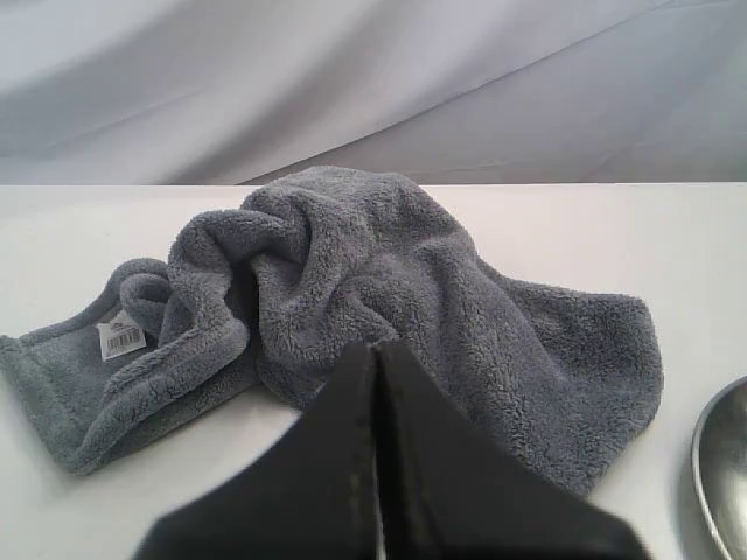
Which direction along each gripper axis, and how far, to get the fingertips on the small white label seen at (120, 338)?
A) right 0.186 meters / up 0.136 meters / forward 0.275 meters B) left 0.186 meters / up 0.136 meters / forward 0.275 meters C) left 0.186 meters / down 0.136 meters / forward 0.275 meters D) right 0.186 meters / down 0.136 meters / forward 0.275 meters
C) left 0.186 meters / down 0.136 meters / forward 0.275 meters
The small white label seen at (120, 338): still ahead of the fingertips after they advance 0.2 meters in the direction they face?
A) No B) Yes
B) Yes
